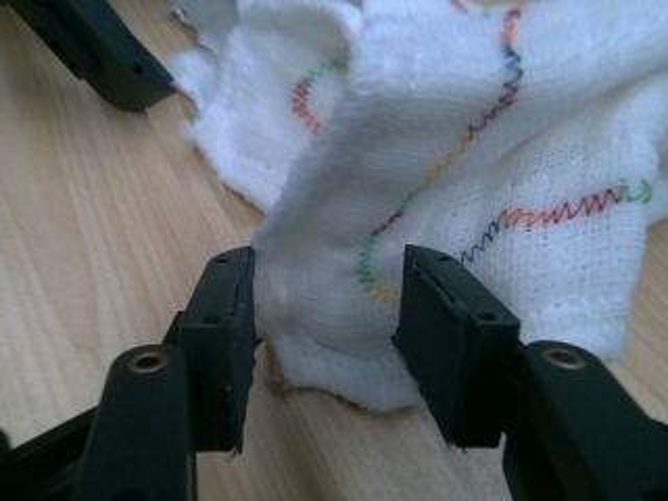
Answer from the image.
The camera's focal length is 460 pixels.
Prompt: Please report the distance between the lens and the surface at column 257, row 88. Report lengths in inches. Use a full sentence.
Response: The distance between the lens and the surface at column 257, row 88 is 4.9 in.

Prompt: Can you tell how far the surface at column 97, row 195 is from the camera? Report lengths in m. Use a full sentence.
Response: The camera sees the surface at column 97, row 195 at a depth of 0.124 m.

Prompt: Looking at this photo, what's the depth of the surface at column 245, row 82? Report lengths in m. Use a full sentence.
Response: In this image, the depth of the surface at column 245, row 82 is roughly 0.127 m.

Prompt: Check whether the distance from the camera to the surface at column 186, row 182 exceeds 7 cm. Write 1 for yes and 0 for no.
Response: 1

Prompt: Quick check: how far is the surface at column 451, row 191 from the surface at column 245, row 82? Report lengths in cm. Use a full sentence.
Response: From the surface at column 451, row 191 to the surface at column 245, row 82 it is 6.6 cm.

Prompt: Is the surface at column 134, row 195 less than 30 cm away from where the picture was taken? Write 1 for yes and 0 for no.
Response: 1

